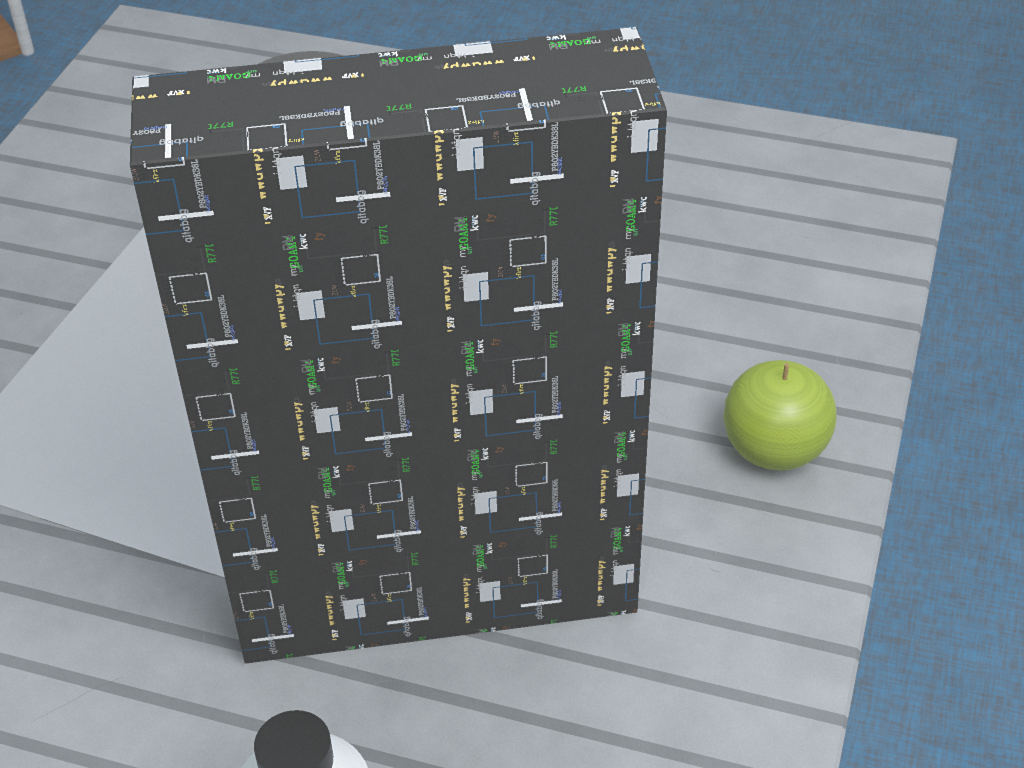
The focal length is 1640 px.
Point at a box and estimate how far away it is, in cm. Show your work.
Location: (413, 329)
Edges: (177, 371), (654, 324)
Size in pixels = sqrt((654 - 177)^2 + (371 - 324)^2) = 479 px
Physical size ≈ 19.6 cm
Distance from the camera = focal length * physical size / size in pixels = 1640 * 19.6 / 479 = 67.1 cm
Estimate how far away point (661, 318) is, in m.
0.975
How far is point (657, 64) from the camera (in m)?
2.253
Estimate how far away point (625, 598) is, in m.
0.811
